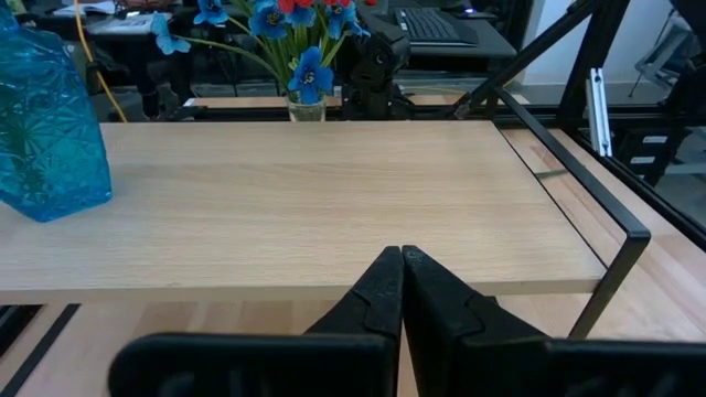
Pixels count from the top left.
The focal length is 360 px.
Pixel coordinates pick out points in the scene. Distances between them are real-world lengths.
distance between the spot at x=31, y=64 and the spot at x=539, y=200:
30.1 cm
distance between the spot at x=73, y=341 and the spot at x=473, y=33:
103.8 cm
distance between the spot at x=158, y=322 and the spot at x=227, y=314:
6.3 cm
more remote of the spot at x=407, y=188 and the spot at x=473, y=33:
the spot at x=473, y=33
